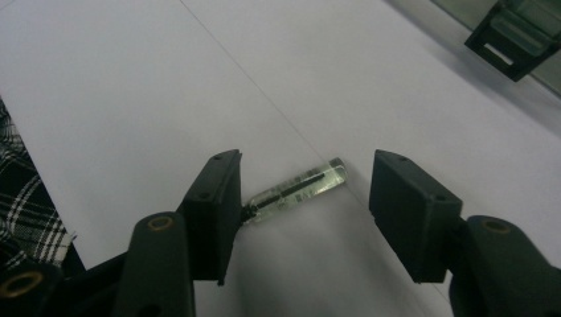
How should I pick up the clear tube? Grip it gently around its middle, since it may be fragile and could roll.
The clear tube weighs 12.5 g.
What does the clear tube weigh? The clear tube weighs 12.5 g.
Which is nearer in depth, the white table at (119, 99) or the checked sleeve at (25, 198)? Going with the white table.
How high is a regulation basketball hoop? A regulation basketball hoop's rim is 10 feet, or about 3.05 metres, above the floor.
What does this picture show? A small clear tube with a dark strip inside lies on a white surface between two black gripper fingers, with black-and-white checked fabric at the left edge and a dark, greenish see-through object at the top right.
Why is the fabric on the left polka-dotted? It isn't polka-dotted; the fabric has a black-and-white checked pattern.
